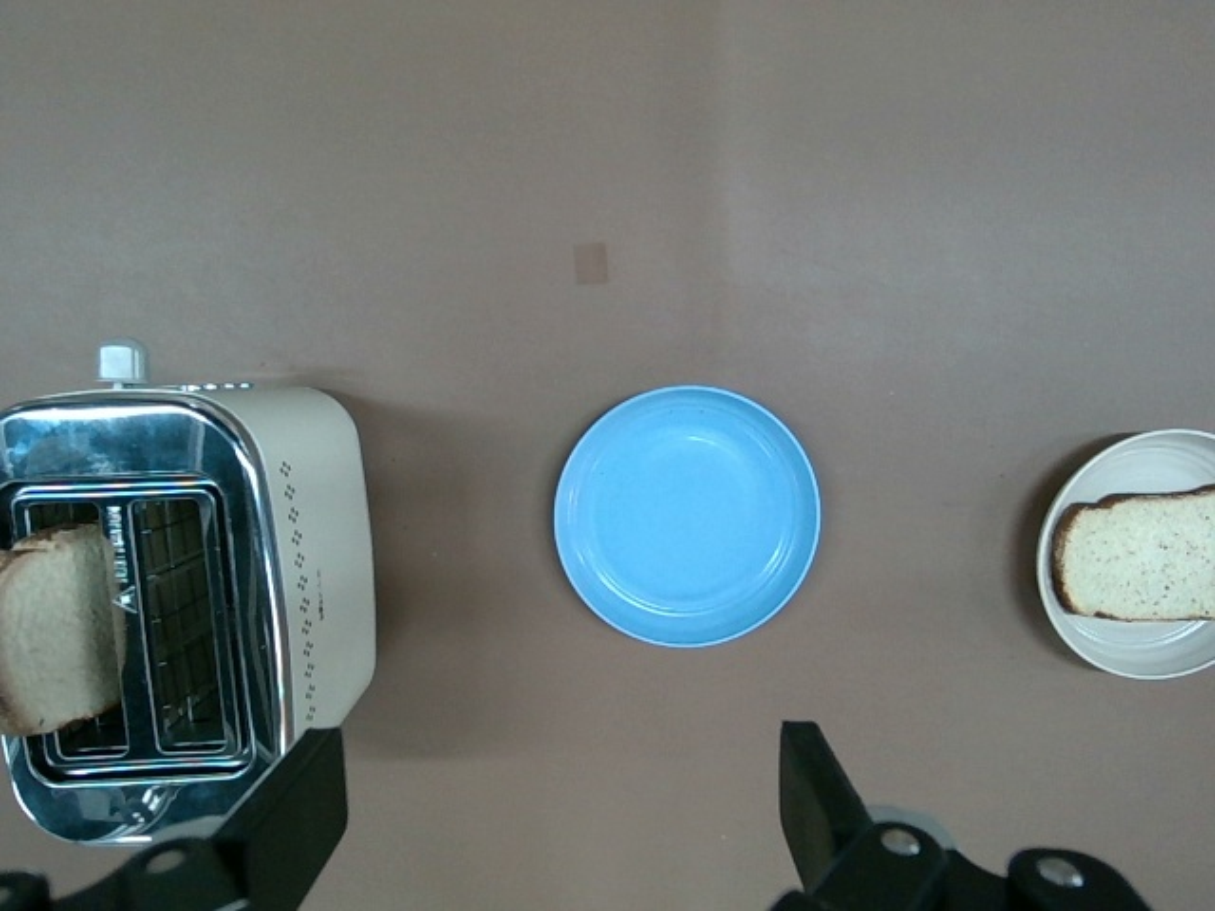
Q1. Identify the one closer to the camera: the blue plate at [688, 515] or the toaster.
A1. The nearer one is the toaster.

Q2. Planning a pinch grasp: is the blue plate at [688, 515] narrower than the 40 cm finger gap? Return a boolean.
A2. True

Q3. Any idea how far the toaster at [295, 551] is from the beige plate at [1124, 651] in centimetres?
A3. The distance is about 61.5 cm.

